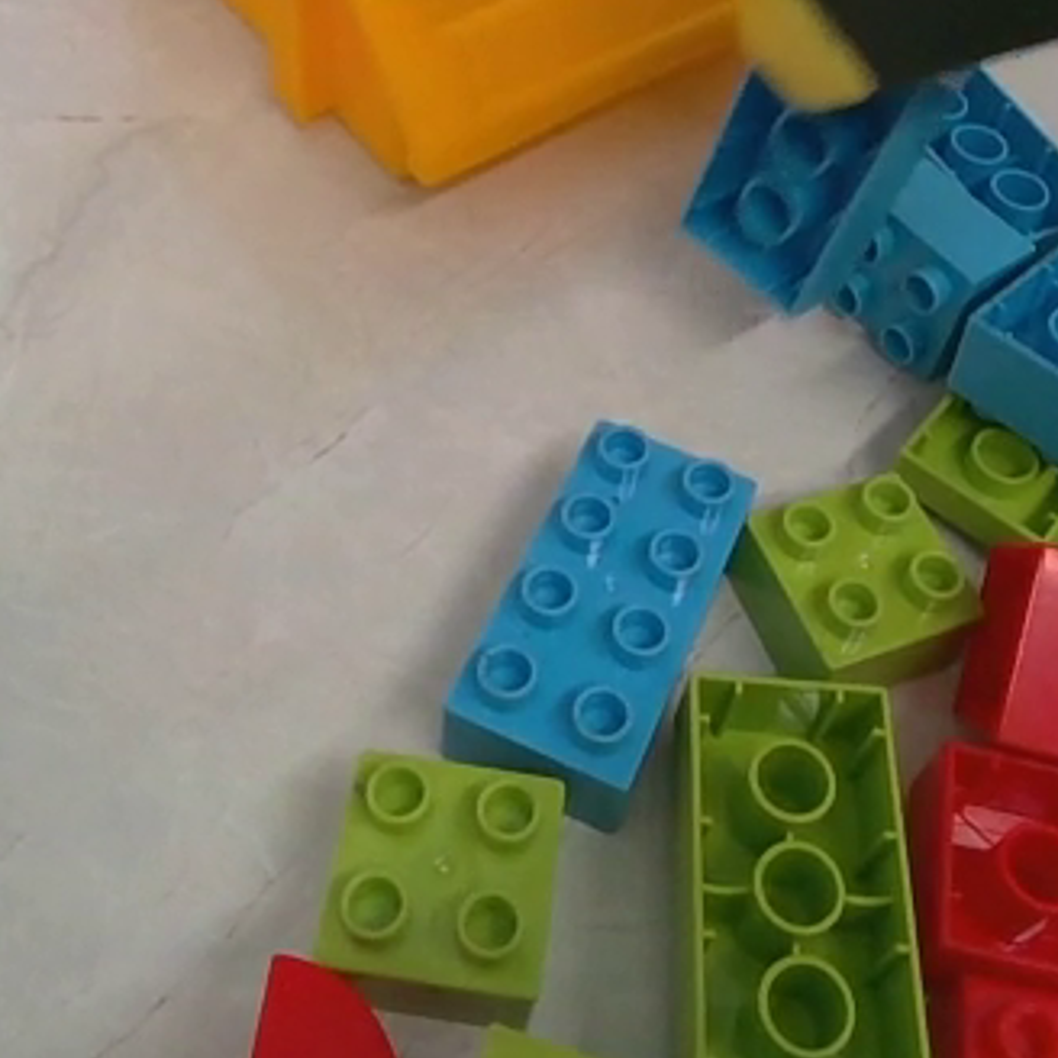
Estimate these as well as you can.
If the lime-green square brick at pixel [853, 588] stays put, which way does the small blue lego at pixel [566, 682] go to reach it, right or left?
Answer: right
Please state how far the lime green lego at pixel [443, 862] has to travel left/right, up/down and forward/back, in directions relative to the camera, to get to the small blue lego at pixel [566, 682]. Give it in cm. Positive means right and down and forward.
Answer: +1.8, -2.1, +2.0
Is the lime green lego at pixel [443, 862] narrow enough for the fingers, given they open to 7 cm?
Answer: yes
Assuming the lime-green square brick at pixel [853, 588] stays put, should the lime green lego at pixel [443, 862] be carried down or up in the picture to reach it?
Answer: up
Suppose the fingers open to 2 cm. Is the small blue lego at pixel [566, 682] narrow enough to slip between them?
Answer: no
Quick one: the lime-green square brick at pixel [853, 588] wider than 7 cm?
Answer: no
